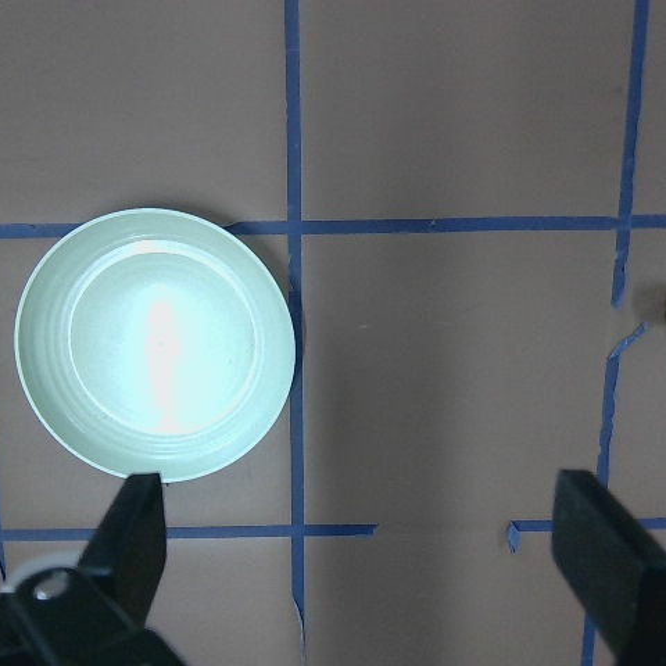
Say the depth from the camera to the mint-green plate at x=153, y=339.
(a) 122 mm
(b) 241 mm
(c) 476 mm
c
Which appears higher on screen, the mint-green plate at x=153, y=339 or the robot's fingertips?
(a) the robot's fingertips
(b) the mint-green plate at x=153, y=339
b
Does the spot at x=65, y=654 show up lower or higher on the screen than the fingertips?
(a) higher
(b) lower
b
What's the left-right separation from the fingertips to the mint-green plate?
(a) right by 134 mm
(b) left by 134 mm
b
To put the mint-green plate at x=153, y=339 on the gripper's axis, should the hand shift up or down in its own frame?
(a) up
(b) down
b
